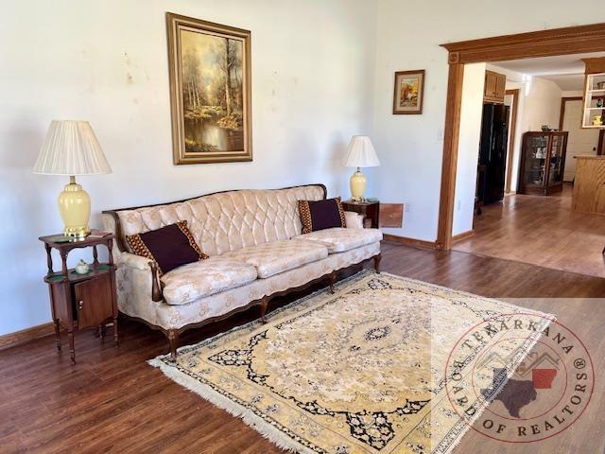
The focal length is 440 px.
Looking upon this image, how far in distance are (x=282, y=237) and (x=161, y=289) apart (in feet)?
5.30

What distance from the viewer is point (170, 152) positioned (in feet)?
12.1

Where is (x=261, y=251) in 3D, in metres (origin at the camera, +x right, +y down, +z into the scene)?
(-0.34, 0.20, 3.63)

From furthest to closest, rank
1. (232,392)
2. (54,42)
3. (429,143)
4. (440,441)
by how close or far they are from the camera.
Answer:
(429,143)
(54,42)
(232,392)
(440,441)

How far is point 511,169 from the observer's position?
10047 millimetres

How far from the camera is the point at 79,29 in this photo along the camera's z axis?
3059 mm

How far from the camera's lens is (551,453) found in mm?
1994

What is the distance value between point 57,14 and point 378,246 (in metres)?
3.25

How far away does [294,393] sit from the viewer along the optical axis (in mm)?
2410

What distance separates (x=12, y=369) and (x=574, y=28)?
541 cm

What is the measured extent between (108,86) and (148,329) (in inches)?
70.9

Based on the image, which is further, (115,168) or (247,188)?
(247,188)

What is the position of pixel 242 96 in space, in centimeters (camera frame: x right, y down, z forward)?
(-56, -122, 415)

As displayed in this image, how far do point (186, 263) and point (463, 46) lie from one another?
12.9 feet

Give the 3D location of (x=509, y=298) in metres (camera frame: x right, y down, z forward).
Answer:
(1.79, 0.62, 3.83)

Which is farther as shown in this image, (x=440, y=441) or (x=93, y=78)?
(x=93, y=78)

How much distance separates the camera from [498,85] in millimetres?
8070

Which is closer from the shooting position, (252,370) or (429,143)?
(252,370)

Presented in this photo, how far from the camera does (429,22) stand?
5246mm

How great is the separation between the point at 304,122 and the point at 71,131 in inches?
108

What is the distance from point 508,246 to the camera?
18.4ft

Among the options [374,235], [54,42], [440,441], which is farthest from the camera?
[374,235]

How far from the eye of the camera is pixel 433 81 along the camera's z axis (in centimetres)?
533
